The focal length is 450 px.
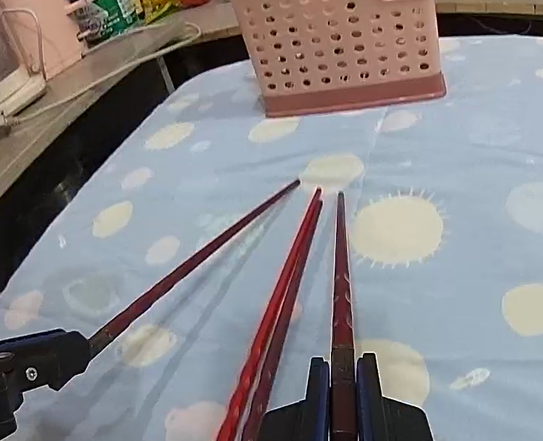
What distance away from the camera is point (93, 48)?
762 mm

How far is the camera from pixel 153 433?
223 mm

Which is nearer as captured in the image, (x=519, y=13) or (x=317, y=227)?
(x=317, y=227)

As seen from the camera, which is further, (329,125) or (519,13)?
(519,13)

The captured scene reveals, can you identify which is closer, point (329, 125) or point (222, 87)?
point (329, 125)

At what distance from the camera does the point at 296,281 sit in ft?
0.90

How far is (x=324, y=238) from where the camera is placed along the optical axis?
0.29 m

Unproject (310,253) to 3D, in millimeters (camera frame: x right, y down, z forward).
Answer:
(25, 21, 290)

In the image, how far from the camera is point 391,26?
0.37 meters

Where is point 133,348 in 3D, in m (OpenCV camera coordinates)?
(-0.093, 0.081, 0.275)

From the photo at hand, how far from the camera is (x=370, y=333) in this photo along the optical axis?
0.23 meters

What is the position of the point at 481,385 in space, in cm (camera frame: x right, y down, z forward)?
(9.8, 7.8, 18.4)

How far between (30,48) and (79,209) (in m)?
0.46

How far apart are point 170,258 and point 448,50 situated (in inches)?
15.76

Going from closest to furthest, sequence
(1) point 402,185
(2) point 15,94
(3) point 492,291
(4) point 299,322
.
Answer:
(3) point 492,291, (4) point 299,322, (1) point 402,185, (2) point 15,94

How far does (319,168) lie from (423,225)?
11.2cm

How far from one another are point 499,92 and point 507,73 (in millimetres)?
55

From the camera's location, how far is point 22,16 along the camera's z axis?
64.7 cm

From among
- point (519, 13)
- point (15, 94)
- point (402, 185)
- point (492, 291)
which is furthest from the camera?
point (15, 94)

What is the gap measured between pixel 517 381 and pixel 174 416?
181mm

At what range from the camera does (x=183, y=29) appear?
73.0cm

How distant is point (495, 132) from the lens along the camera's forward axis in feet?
1.08

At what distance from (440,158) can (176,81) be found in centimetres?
64.5
